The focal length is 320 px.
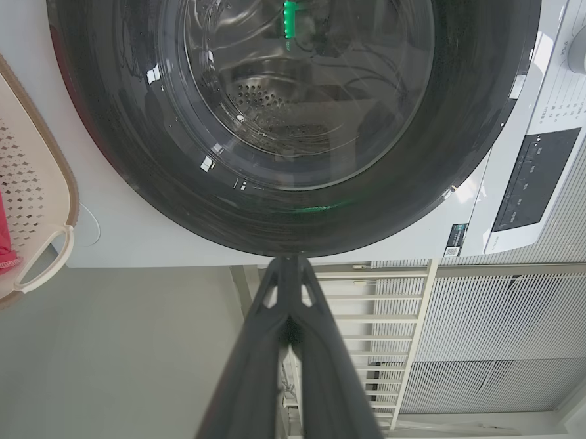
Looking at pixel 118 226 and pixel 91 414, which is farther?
pixel 91 414

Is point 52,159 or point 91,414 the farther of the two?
point 91,414

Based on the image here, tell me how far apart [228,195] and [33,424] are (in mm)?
537

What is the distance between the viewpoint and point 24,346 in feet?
1.651

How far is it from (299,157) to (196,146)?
144 mm

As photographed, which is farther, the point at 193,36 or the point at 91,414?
the point at 91,414

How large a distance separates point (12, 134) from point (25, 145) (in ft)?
0.062

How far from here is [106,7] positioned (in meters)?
0.328

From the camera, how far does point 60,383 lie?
57.9 cm

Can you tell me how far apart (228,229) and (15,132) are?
29.5 cm

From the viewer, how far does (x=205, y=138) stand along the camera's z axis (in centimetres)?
43.5

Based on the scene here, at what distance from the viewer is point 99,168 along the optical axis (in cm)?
43.7

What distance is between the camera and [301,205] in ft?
1.548

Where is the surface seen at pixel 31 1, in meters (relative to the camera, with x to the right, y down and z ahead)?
(-0.296, -0.248, 0.352)

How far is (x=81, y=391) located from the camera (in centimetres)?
63.7

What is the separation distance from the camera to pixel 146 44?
36.5cm

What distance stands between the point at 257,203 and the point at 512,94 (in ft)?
1.076

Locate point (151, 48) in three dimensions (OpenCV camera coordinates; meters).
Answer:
(-0.164, -0.199, 0.373)

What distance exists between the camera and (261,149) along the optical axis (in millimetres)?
458

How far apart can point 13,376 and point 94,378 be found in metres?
0.221

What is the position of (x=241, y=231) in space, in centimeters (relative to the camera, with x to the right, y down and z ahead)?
(-7.3, 1.8, 45.6)
